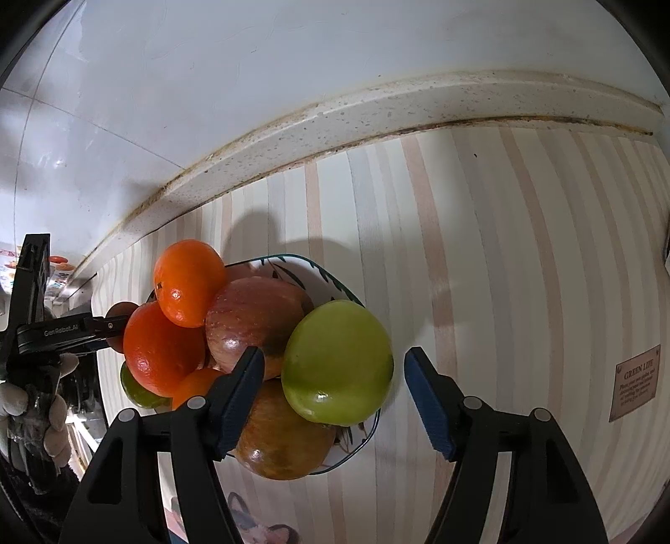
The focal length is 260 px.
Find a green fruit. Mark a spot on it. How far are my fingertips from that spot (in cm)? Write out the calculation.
Where the fingertips would meet: pixel (335, 355), depth ≈ 12.9 cm
Green fruit: pixel (338, 359), depth ≈ 10.1 cm
Forward = object depth - fingertip depth = 10.1 - 12.9 = -2.8 cm
Right of the fingertips ≈ 0.1 cm
Down from the fingertips ≈ -0.7 cm
Distance = sqrt(forward^2 + right^2 + down^2) = sqrt((-2.8)^2 + 0.1^2 + (-0.7)^2) = 2.9 cm
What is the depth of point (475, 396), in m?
0.14
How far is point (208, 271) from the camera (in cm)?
15.4
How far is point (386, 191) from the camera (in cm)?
18.0
